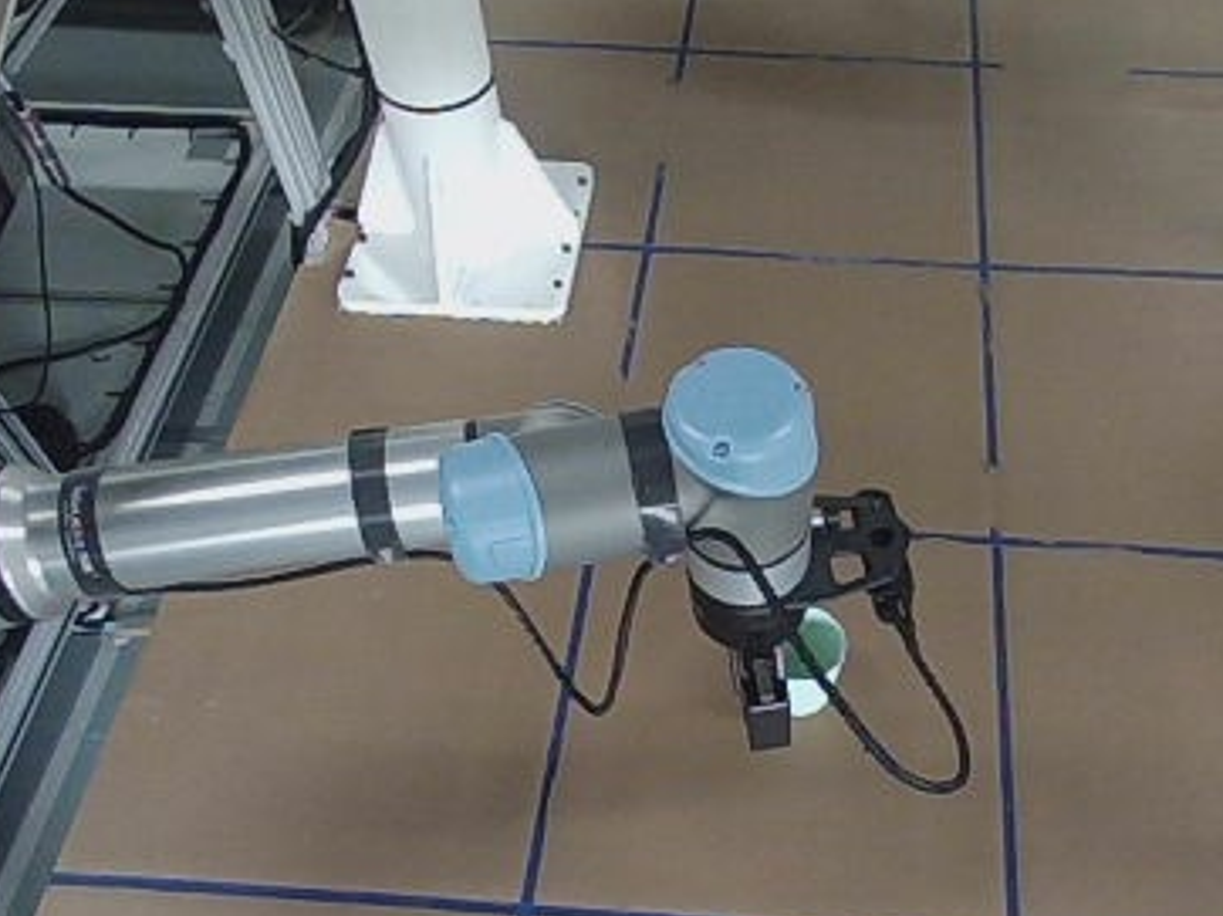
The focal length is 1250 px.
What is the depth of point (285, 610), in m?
1.19
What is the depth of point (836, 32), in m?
1.74
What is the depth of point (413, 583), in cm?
120.7
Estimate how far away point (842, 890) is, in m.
1.03
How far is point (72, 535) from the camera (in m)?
0.71
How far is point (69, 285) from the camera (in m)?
2.48
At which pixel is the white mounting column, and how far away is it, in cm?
(451, 211), 135.9 cm
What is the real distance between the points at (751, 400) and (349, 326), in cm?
93.2
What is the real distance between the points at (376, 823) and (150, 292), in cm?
181.4
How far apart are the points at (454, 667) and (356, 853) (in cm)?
18.8
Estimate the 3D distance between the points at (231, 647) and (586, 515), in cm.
68.3
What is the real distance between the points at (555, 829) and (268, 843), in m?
0.24
